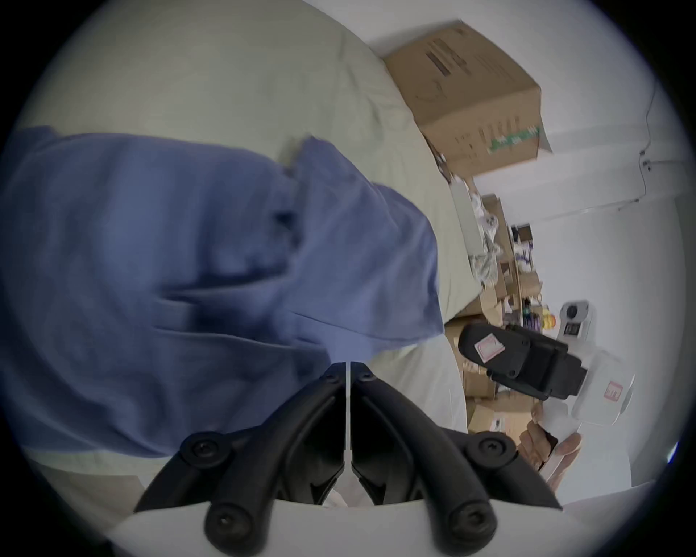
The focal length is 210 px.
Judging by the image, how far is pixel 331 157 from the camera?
0.523ft

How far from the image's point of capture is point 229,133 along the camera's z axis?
0.10 metres

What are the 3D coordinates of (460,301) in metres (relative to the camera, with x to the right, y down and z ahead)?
(0.271, 0.052, 0.451)

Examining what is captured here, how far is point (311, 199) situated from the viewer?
13.8cm

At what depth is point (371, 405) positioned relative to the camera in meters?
0.07

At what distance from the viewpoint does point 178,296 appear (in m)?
0.08

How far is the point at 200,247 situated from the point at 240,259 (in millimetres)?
25

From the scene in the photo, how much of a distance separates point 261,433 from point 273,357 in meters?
0.07

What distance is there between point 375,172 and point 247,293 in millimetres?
206

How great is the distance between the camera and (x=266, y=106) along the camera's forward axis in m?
0.12

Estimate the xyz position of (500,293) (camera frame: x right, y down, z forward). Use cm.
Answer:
(105.0, 9.4, 117.5)

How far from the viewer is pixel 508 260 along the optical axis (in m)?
1.27

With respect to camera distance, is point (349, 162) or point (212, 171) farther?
point (349, 162)

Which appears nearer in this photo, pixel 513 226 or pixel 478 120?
pixel 478 120

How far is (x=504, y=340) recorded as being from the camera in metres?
0.13

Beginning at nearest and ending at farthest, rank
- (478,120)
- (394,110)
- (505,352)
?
(505,352) → (394,110) → (478,120)

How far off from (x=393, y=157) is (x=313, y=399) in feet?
1.10

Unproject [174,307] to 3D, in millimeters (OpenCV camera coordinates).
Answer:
(-89, 14, 81)

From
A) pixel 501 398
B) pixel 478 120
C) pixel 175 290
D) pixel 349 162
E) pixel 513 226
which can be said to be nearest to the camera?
pixel 175 290

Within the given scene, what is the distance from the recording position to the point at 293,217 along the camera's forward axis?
0.13 m

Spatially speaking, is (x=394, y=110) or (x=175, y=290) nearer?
(x=175, y=290)

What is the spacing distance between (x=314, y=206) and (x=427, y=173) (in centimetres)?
42.9

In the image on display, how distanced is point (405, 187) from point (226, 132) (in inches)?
10.40
